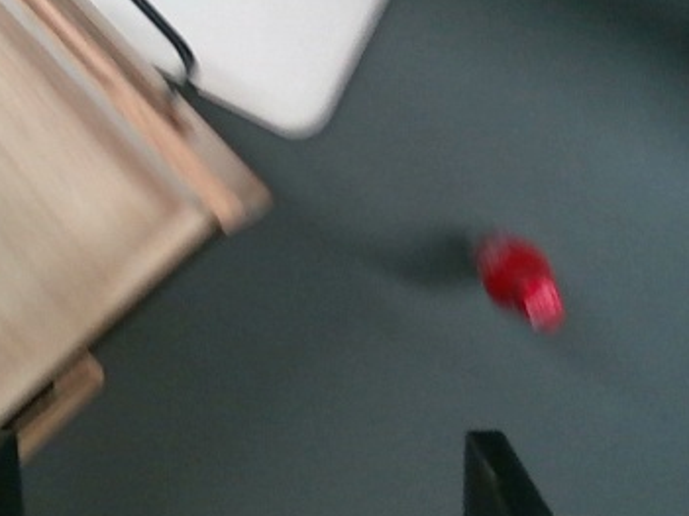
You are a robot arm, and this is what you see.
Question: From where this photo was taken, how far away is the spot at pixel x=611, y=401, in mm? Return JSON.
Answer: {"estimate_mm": 707}

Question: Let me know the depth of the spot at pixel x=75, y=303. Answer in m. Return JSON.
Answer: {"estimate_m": 0.432}

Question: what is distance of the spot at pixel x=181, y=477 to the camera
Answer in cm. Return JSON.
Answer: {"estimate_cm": 72.6}

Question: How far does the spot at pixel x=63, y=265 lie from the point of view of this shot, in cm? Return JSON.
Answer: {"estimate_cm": 43.3}

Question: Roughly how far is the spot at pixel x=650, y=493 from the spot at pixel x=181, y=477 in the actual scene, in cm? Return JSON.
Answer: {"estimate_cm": 42.7}

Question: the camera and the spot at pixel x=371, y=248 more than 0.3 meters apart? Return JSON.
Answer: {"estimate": true}

